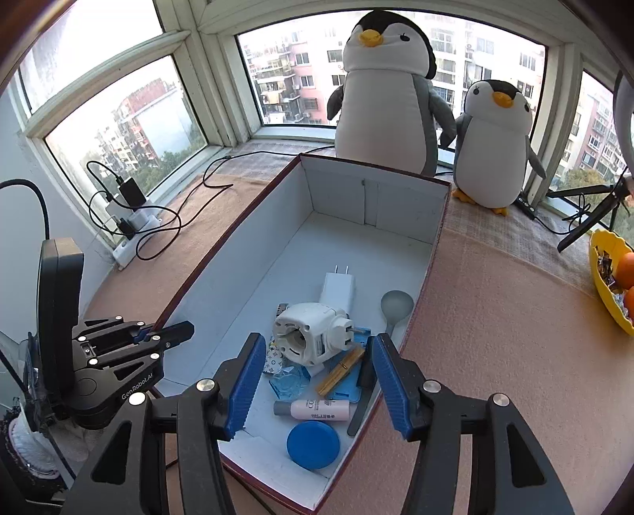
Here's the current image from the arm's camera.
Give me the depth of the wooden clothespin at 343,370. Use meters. 0.217 m, roughly.
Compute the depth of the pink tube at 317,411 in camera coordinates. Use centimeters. The depth is 19.8 cm.
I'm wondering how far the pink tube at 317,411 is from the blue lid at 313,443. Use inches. approx 1.3 in
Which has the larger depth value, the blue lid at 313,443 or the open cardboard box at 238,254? Probably the open cardboard box.
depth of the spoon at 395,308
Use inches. I'd say 10.2 in.
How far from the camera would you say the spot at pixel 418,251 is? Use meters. That's 0.298 m.
